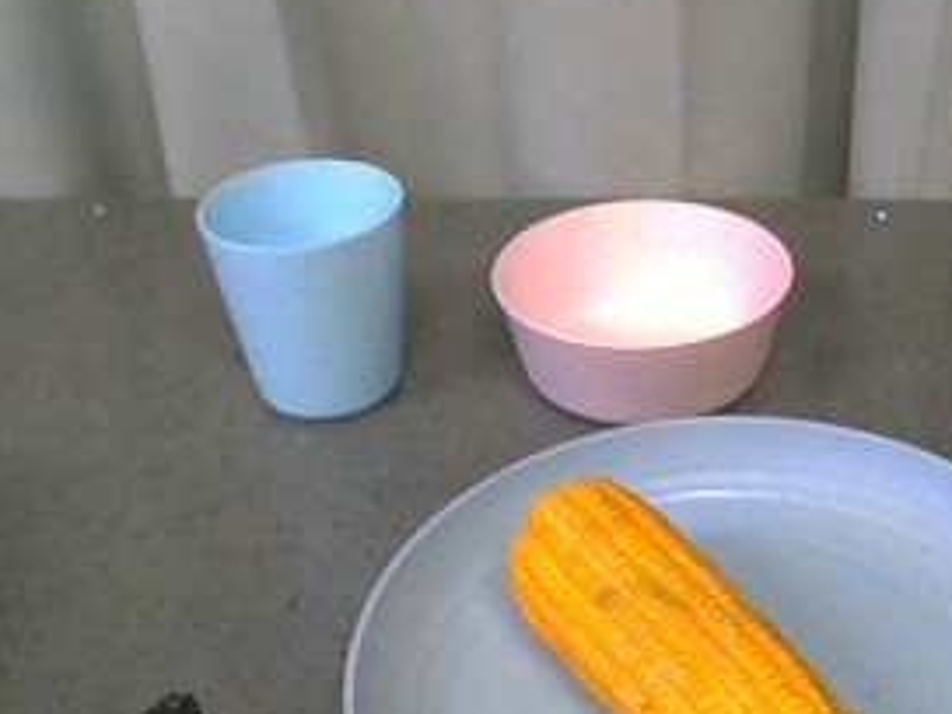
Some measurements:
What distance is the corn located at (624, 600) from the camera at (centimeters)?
39.2
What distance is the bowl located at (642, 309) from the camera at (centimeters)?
60.0
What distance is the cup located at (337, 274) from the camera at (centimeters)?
50.6
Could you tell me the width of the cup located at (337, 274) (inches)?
2.6
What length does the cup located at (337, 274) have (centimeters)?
10.1
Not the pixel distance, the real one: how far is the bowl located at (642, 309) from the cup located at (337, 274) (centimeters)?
14.4
